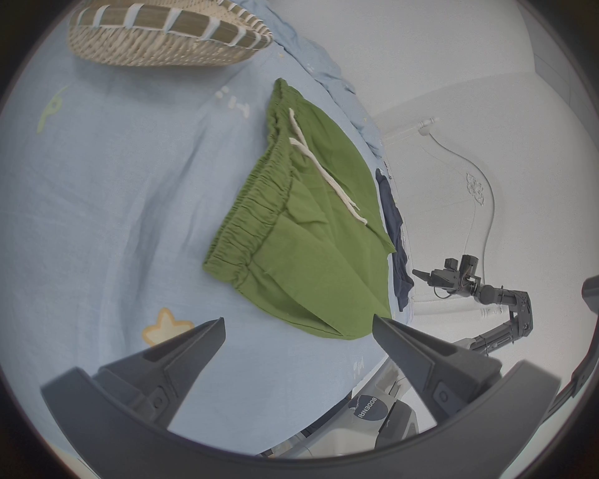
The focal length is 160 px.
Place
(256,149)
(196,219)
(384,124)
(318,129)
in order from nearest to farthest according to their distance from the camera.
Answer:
(196,219) → (256,149) → (318,129) → (384,124)

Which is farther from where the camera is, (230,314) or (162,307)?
(230,314)

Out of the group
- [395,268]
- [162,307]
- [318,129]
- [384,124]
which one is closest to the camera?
[162,307]

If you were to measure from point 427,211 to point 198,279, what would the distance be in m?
1.160

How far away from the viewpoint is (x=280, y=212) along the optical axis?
5.07 inches

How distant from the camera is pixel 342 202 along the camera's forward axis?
0.252 metres

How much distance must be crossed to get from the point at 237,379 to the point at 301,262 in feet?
0.375

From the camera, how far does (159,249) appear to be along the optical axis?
3.46 inches

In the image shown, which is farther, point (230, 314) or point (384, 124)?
point (384, 124)

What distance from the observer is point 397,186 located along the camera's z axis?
1.026m

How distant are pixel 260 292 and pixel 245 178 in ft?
0.365

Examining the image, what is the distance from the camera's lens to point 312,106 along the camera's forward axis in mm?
218

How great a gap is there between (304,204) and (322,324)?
133mm

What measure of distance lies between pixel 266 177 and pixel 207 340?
11.6 centimetres

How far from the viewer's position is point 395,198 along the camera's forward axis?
3.307 feet

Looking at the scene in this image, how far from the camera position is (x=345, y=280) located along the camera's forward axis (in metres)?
0.166

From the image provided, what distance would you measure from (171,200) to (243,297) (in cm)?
9.6

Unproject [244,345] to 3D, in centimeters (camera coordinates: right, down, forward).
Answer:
(-4.5, 8.8, 11.6)

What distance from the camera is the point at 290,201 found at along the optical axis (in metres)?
0.133

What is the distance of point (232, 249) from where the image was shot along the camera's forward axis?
111 millimetres

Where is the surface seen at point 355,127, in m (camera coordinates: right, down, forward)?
(0.270, -0.541, 0.659)

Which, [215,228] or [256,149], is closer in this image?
[215,228]

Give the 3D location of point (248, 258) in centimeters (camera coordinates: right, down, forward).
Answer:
(-3.9, 1.5, 12.1)
